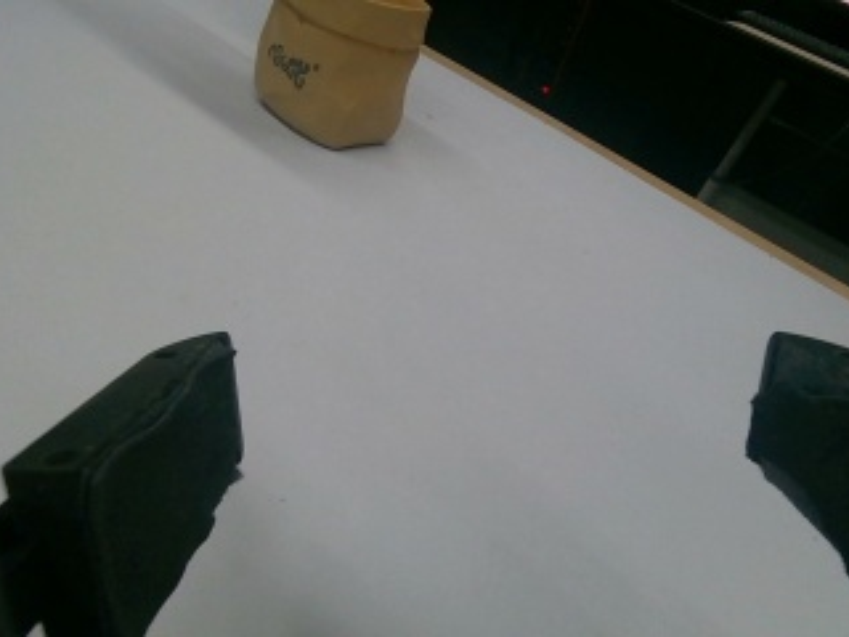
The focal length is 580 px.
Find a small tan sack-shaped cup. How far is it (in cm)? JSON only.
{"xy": [340, 46], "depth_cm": 27.6}
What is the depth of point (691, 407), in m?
0.235
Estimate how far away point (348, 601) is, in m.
0.134
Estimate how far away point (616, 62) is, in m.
1.710
